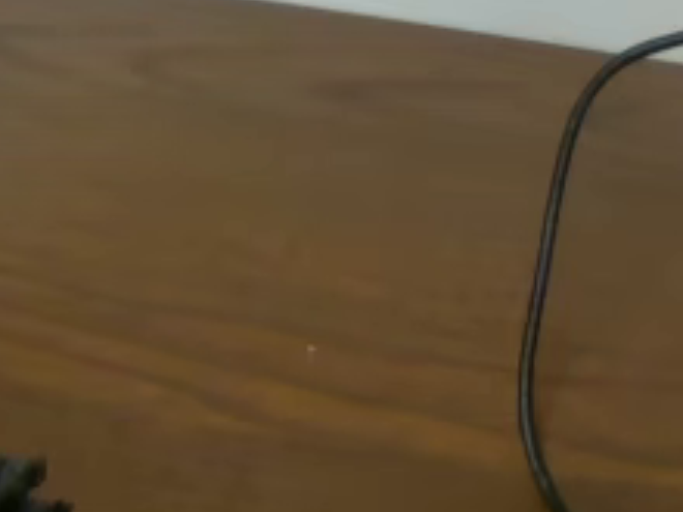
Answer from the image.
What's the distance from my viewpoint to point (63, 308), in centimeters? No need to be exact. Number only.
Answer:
39
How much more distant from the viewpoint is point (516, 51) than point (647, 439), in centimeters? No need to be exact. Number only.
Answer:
25
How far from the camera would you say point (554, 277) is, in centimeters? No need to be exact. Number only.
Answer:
40
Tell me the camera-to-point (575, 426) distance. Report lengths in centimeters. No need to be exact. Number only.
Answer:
33
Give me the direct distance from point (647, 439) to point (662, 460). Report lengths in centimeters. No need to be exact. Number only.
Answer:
1
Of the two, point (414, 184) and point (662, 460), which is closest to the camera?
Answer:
point (662, 460)
